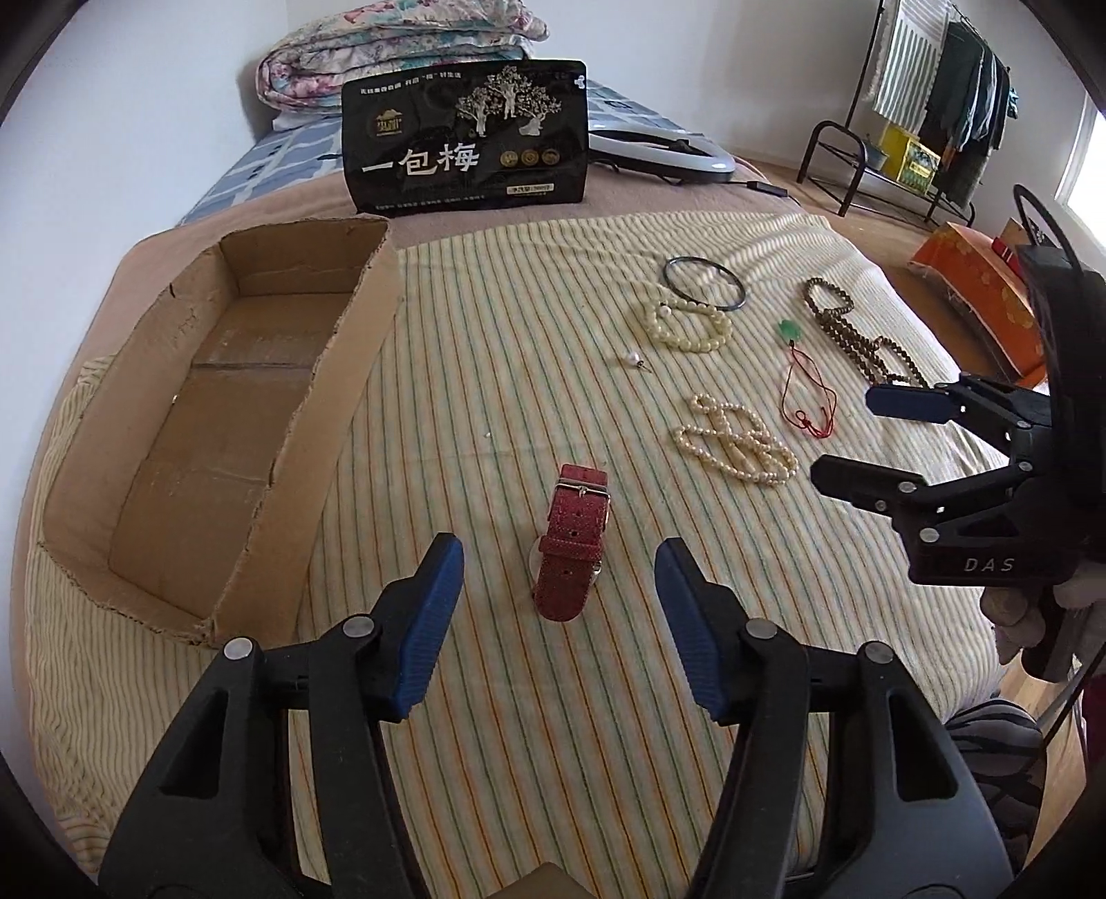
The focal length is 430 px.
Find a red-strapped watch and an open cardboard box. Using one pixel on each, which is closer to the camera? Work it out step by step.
Red-strapped watch: pixel (573, 540), depth ≈ 13.8 cm
Open cardboard box: pixel (207, 414), depth ≈ 20.8 cm
Compare the depths: 13.8 < 20.8
Answer: red-strapped watch
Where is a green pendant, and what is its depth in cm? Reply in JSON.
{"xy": [809, 394], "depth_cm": 25.8}
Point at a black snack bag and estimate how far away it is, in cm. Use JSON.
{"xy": [470, 135], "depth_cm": 32.5}
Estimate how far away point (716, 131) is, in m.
1.476
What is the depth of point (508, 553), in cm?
18.7
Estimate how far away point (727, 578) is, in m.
0.185
